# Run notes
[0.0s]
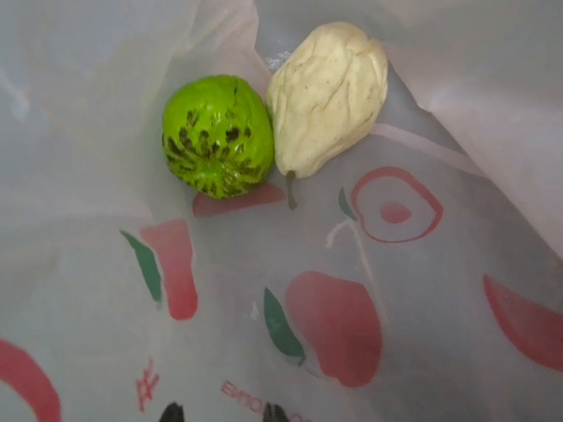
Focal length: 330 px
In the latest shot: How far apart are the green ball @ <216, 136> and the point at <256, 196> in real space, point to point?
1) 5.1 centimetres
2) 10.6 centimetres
1)

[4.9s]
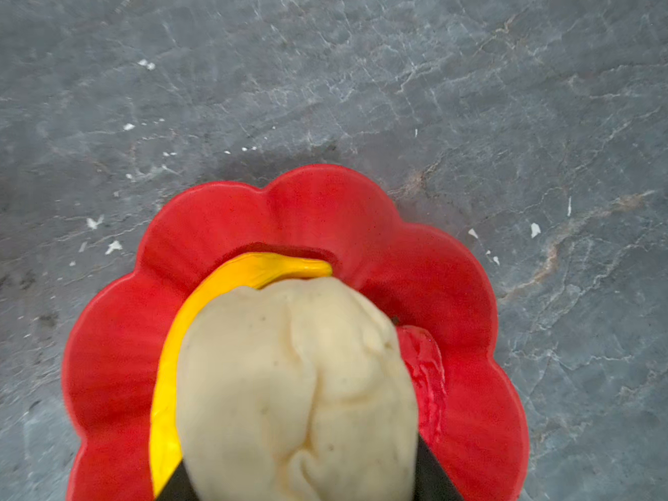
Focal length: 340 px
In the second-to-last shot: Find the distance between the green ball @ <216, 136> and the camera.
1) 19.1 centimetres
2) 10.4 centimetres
1)

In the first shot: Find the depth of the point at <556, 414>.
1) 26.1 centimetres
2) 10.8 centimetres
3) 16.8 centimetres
3)

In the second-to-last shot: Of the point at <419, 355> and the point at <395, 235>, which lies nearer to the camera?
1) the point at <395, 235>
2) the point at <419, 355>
2)

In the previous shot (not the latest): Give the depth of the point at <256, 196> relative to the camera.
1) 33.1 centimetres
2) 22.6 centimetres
2)

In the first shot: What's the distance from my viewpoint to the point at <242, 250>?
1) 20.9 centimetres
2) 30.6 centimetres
1)

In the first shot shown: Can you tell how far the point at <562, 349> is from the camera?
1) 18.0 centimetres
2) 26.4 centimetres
1)

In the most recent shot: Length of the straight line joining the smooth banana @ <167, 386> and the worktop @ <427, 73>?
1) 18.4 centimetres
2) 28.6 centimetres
2)

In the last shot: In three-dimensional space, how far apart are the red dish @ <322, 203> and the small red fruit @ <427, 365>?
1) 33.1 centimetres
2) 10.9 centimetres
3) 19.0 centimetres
2)

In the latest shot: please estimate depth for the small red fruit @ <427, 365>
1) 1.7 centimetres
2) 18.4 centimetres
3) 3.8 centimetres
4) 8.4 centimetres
2)

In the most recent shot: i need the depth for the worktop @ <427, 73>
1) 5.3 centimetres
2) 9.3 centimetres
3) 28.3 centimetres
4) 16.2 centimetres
3)

